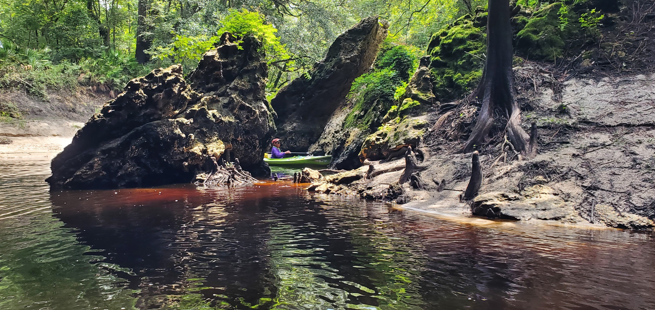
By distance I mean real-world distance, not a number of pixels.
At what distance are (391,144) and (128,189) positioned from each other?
27.6 ft

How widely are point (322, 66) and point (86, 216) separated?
17053 millimetres

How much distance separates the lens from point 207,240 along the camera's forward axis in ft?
20.3

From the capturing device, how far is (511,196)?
8.03 m

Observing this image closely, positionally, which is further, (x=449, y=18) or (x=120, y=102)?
(x=449, y=18)

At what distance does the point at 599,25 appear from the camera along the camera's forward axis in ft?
40.8

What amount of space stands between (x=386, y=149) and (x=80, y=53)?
91.1 feet

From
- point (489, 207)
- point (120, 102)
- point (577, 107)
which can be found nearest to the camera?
point (489, 207)

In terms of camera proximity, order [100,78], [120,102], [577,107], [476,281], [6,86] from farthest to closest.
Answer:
[100,78]
[6,86]
[120,102]
[577,107]
[476,281]

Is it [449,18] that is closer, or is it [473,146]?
[473,146]

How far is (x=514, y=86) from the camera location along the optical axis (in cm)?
1186

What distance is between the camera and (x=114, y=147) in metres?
12.7

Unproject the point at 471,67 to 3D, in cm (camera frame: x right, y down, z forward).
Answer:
(510, -311, 1393)

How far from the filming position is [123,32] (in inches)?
1576

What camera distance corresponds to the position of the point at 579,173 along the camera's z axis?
805 cm

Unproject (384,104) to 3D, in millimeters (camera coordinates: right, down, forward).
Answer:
(2407, -2108, 16541)

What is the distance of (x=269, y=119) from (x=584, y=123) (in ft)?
37.2

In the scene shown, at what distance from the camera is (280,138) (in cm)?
2419

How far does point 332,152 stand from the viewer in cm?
1884

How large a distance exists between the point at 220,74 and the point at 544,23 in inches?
462

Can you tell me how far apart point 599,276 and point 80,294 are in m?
5.56

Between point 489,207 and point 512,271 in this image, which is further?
point 489,207

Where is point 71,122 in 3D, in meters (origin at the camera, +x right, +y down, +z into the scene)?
(-16.47, -2.08, 25.68)
